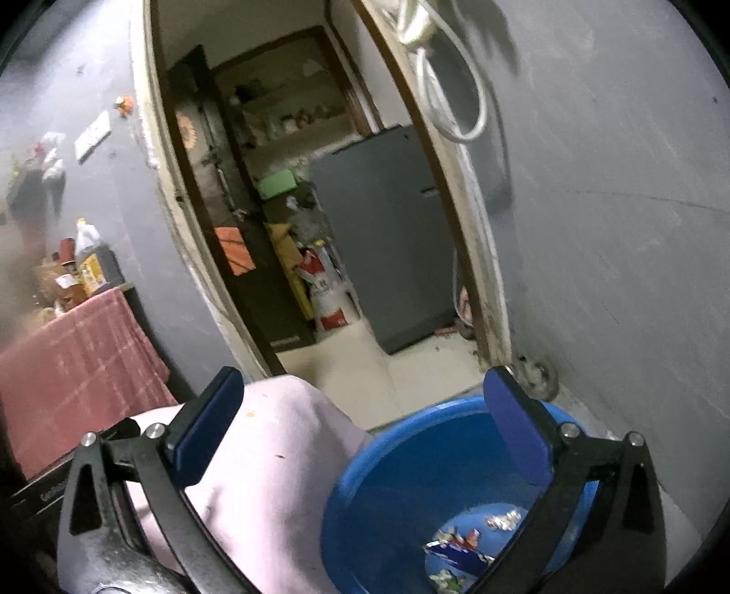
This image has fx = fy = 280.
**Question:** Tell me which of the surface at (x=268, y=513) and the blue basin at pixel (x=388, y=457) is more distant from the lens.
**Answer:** blue basin at pixel (x=388, y=457)

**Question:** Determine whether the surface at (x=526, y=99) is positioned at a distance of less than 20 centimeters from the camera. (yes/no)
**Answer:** no

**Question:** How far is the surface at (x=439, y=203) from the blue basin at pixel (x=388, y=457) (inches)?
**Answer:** 37.4

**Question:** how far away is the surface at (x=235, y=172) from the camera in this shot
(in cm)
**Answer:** 129.0

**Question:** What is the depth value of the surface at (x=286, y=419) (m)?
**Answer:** 0.266

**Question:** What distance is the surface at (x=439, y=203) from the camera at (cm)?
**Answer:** 102.4

